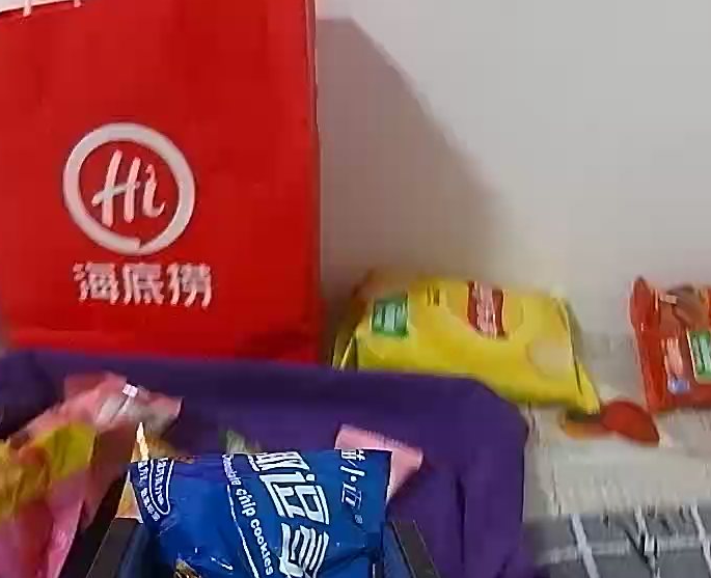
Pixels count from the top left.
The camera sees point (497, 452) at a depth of 357 millimetres.
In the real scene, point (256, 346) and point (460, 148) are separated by 212 millimetres, point to point.
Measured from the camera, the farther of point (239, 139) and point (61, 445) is point (239, 139).
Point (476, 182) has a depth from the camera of 486 millimetres.
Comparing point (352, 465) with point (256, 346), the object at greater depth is point (256, 346).
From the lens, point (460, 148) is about 473 millimetres away.
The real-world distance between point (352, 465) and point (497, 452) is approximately 261 millimetres.
